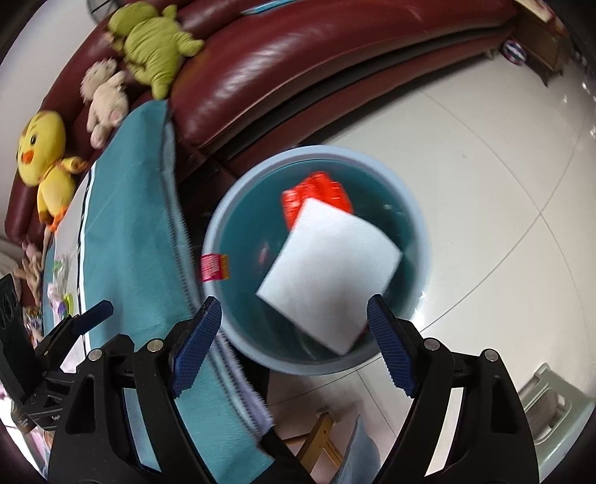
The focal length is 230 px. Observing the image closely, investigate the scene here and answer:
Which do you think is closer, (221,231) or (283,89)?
(221,231)

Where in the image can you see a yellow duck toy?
(45, 156)

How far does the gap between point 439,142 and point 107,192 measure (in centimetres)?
90.7

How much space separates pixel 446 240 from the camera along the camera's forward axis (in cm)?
53.9

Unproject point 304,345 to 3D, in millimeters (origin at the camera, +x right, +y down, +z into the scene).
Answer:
(10, 112, 226)

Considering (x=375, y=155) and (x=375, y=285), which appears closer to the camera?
(x=375, y=285)

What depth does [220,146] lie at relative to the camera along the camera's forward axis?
1.655 ft

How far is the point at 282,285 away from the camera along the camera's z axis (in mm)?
253

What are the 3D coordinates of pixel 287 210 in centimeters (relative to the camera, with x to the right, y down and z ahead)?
(-0.9, -3.6, 27.9)

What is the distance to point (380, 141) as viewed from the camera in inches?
26.86

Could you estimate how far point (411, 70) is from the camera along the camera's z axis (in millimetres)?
517

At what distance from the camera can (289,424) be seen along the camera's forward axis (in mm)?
541

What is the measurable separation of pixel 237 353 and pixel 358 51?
2.139ft

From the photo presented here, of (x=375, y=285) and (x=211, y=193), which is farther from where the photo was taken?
(x=211, y=193)

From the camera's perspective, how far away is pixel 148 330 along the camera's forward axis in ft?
0.594

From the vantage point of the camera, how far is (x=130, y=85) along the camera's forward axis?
0.543m

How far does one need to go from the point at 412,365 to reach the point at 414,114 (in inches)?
34.56

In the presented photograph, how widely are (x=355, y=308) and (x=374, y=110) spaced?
2.600ft

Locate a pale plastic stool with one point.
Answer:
(551, 402)
